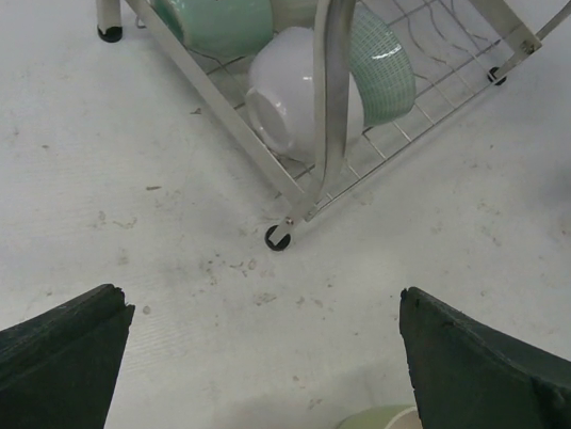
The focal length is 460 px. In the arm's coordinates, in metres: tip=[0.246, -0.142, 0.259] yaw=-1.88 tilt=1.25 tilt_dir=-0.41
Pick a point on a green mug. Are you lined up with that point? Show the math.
Green mug: at (221, 27)
Going straight down, the gripper lands at: (178, 361)
Error right in the image ≈ 0.001 m
Error up in the image ≈ 0.245 m
Image right, in the arm's axes = (cos(yaw), sin(yaw)) = (cos(-1.88), sin(-1.88)) = (-0.304, -0.953)
Image up, in the arm's axes = (-sin(yaw), cos(yaw)) = (0.953, -0.304)
Move = error right × image right + error up × image up = 0.001 × (-0.304, -0.953) + 0.245 × (0.953, -0.304) = (0.233, -0.075) m
New position = tip + move = (0.246, -0.142) + (0.233, -0.075) = (0.479, -0.217) m
Length of the move = √(0.233² + (-0.075)²) = 0.245 m
Lined up (within 0.02 m)? 0.245 ≥ 0.02, so no
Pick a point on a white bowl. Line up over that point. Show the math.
White bowl: at (280, 75)
Going straight down, the gripper lands at: (178, 361)
Error right in the image ≈ 0.046 m
Error up in the image ≈ 0.197 m
Image right, in the arm's axes = (cos(yaw), sin(yaw)) = (cos(-1.88), sin(-1.88)) = (-0.304, -0.953)
Image up, in the arm's axes = (-sin(yaw), cos(yaw)) = (0.953, -0.304)
Move = error right × image right + error up × image up = 0.046 × (-0.304, -0.953) + 0.197 × (0.953, -0.304) = (0.174, -0.104) m
New position = tip + move = (0.246, -0.142) + (0.174, -0.104) = (0.420, -0.246) m
Length of the move = √(0.174² + (-0.104)²) = 0.203 m
Lined up before the move (within 0.02 m)? 0.203 ≥ 0.02, so no
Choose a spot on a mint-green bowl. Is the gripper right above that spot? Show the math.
Mint-green bowl: at (377, 59)
Going straight down, the gripper lands at: (178, 361)
Error right in the image ≈ 0.124 m
Error up in the image ≈ 0.226 m
Image right, in the arm's axes = (cos(yaw), sin(yaw)) = (cos(-1.88), sin(-1.88)) = (-0.304, -0.953)
Image up, in the arm's axes = (-sin(yaw), cos(yaw)) = (0.953, -0.304)
Move = error right × image right + error up × image up = 0.124 × (-0.304, -0.953) + 0.226 × (0.953, -0.304) = (0.178, -0.187) m
New position = tip + move = (0.246, -0.142) + (0.178, -0.187) = (0.424, -0.329) m
Length of the move = √(0.178² + (-0.187)²) = 0.258 m
Lined up (within 0.02 m)? 0.258 ≥ 0.02, so no
